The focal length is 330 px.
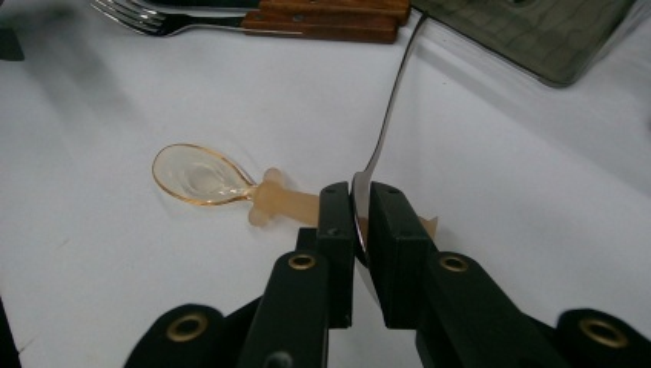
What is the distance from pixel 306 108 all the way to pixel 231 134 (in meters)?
0.043

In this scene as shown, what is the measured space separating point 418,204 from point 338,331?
2.48 inches

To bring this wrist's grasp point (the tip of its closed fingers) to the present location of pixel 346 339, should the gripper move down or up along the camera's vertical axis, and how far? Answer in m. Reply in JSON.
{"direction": "down", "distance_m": 0.052}

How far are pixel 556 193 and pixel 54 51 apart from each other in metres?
0.320

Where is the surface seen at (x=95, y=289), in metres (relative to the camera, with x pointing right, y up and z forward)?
(-0.101, -0.046, 0.146)

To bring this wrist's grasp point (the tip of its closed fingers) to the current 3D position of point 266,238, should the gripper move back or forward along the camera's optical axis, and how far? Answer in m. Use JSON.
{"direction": "forward", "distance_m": 0.036}

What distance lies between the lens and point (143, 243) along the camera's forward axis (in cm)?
15.4

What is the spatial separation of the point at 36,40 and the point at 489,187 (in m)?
0.318

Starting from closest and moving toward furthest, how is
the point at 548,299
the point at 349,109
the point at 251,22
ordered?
the point at 548,299 < the point at 349,109 < the point at 251,22

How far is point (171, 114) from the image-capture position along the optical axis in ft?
0.628

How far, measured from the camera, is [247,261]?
0.144 meters

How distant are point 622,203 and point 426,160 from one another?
3.19 inches

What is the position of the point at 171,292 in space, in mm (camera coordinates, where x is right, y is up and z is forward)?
(-65, -46, 141)

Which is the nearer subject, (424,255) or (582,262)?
(424,255)

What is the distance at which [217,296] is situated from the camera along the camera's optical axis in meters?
0.138

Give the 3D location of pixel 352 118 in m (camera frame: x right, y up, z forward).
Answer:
(0.014, 0.034, 0.174)

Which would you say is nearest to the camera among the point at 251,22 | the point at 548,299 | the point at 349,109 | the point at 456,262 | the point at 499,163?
the point at 456,262

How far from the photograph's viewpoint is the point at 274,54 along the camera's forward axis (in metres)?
0.205

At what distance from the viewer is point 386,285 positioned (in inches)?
2.88

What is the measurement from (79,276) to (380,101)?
16.7 cm

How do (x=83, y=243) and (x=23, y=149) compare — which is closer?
(x=83, y=243)

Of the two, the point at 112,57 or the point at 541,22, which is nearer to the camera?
the point at 541,22

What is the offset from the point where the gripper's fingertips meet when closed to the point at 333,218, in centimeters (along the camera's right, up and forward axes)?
(-0.7, -0.2, -3.2)

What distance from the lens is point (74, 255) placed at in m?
0.155

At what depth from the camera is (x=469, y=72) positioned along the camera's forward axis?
18.0 centimetres

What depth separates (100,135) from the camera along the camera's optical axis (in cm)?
19.0

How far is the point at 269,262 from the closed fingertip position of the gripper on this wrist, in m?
0.052
